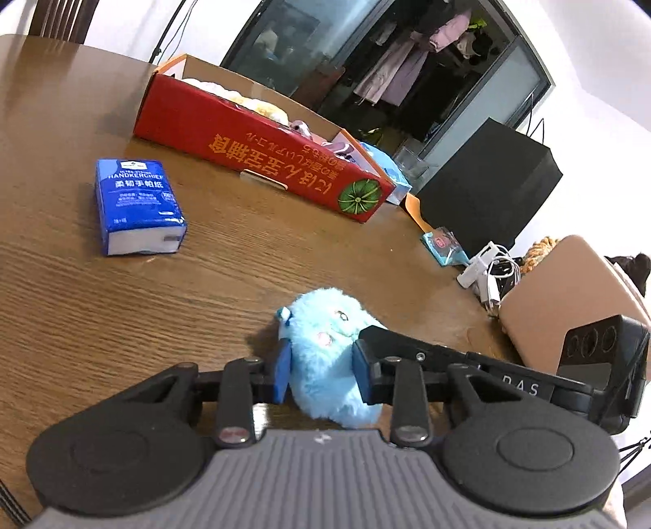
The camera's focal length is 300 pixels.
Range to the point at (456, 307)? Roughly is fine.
Approximately 41 cm
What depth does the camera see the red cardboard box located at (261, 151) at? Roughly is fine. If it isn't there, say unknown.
Approximately 29 cm
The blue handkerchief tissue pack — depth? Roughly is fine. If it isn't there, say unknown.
Approximately 15 cm
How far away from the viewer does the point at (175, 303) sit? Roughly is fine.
Approximately 15 cm
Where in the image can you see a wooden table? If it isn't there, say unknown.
(122, 305)
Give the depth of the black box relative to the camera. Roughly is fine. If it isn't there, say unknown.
Approximately 56 cm
